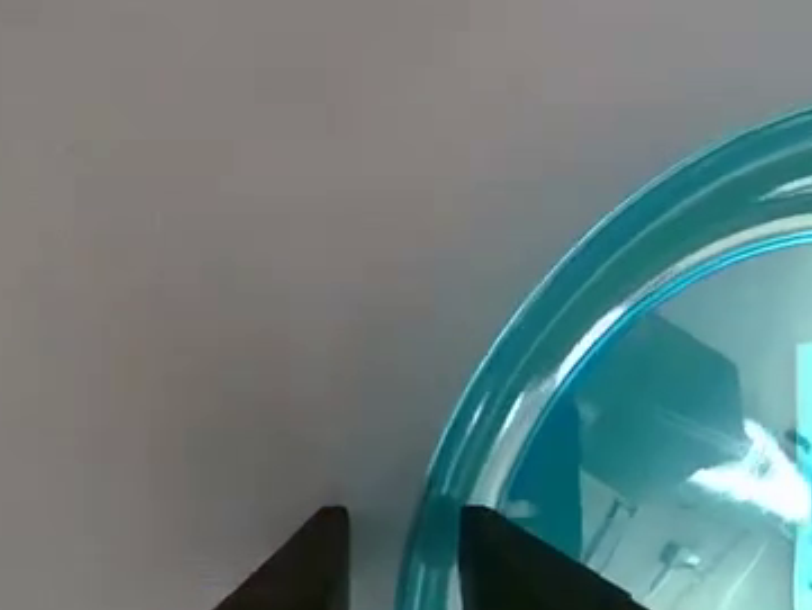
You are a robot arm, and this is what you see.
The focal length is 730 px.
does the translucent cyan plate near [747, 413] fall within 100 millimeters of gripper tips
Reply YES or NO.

YES

